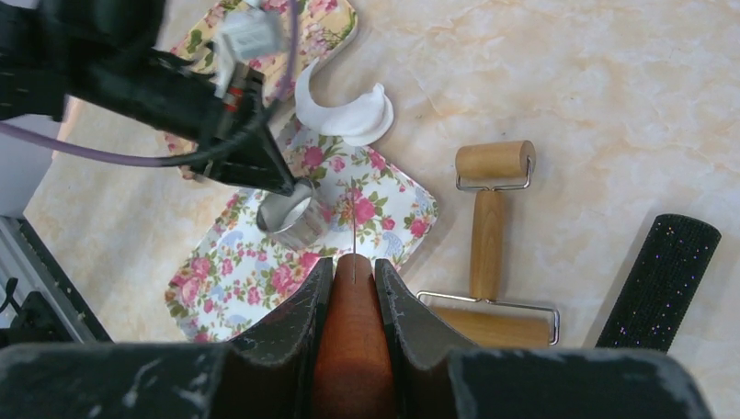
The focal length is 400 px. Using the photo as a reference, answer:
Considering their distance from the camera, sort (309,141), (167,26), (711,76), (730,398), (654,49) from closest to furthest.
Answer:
1. (730,398)
2. (711,76)
3. (654,49)
4. (309,141)
5. (167,26)

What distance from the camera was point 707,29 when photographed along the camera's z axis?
0.32 m

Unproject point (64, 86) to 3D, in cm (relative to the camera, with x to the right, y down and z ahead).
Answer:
(-22.1, -8.9, 28.4)

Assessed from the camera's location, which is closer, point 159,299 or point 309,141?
point 309,141

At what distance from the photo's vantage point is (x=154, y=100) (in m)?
0.32

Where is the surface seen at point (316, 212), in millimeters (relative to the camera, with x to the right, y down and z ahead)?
(-53, 3, 397)

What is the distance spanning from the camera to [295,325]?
8.4 cm

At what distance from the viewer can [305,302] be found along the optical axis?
9.8 cm

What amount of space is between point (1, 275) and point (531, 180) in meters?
0.82

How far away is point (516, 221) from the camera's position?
34.8 cm

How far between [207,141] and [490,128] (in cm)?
25.6

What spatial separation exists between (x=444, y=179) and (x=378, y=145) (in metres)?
0.08

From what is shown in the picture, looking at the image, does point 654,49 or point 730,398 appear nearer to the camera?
point 730,398

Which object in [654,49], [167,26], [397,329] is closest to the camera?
[397,329]

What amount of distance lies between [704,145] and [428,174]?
0.720 feet

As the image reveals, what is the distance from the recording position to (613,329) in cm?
28.2

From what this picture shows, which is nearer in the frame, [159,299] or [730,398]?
[730,398]

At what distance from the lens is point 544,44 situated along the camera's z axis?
1.222ft

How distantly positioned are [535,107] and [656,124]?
95 mm

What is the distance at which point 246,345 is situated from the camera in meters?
0.07

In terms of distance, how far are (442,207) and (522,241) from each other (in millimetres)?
78

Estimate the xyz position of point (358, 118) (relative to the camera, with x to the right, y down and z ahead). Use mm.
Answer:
(-12, -92, 402)

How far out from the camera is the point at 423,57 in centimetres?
42.2
